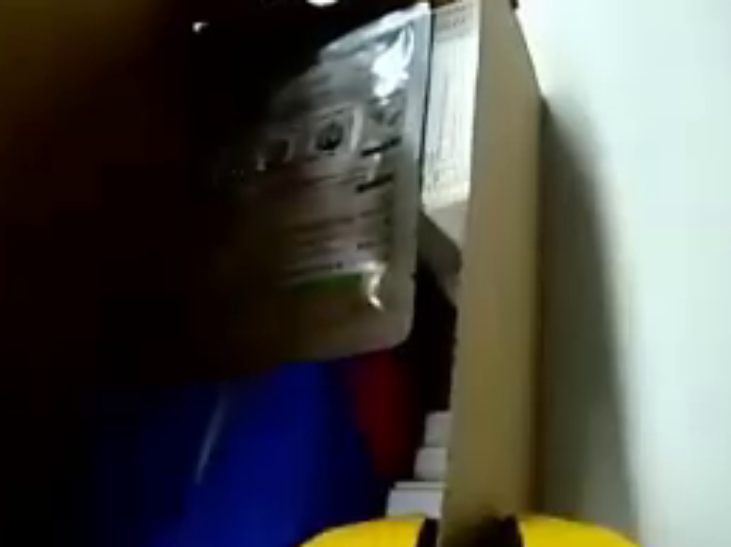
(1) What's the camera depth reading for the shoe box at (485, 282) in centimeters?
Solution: about 14.1 cm
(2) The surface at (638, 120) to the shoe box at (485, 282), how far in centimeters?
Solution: about 15.8 cm
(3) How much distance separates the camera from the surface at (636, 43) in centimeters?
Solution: about 27.7 cm
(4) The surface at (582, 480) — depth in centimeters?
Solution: about 16.9 cm
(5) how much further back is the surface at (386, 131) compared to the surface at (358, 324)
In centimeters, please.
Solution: about 3.8 cm
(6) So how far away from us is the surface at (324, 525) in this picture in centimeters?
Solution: about 15.0 cm
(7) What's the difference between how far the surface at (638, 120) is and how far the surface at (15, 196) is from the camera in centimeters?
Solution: about 8.5 cm
